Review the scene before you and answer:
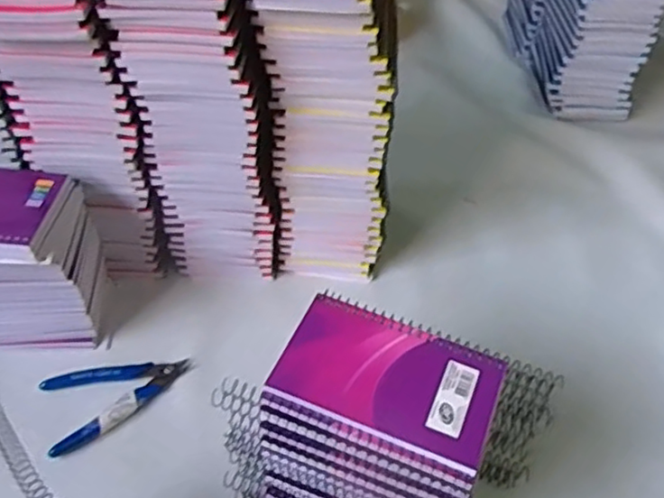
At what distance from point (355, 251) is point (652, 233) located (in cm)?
31.7

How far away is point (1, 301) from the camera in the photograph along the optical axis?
0.509 metres

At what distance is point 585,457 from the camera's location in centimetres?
50.5

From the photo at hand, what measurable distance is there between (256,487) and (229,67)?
0.968 feet

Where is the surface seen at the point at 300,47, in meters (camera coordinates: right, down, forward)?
(-0.023, -0.146, 0.469)

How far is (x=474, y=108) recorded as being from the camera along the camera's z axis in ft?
2.769

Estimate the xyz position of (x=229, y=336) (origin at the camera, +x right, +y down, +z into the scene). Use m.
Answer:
(-0.091, 0.078, 0.572)

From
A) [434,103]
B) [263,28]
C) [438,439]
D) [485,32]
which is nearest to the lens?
[438,439]

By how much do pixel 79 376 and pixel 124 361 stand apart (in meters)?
0.039

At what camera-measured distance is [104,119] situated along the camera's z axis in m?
0.482

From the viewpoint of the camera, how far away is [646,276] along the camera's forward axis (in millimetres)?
641

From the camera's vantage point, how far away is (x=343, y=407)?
0.381m

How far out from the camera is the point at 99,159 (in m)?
0.508

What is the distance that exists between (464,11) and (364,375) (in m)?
0.814

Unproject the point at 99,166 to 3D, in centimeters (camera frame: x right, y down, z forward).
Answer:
(-18.7, -6.7, 51.4)

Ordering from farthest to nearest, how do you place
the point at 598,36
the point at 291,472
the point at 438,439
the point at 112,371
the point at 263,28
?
the point at 598,36
the point at 112,371
the point at 263,28
the point at 291,472
the point at 438,439

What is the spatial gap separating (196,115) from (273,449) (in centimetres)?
24.9

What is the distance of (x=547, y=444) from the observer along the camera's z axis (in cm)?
50.5

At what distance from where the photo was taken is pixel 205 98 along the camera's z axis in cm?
47.0

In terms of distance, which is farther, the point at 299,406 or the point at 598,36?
the point at 598,36

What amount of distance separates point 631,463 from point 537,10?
61.1 cm

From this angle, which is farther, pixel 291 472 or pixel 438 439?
pixel 291 472

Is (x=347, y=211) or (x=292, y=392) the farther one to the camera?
(x=347, y=211)
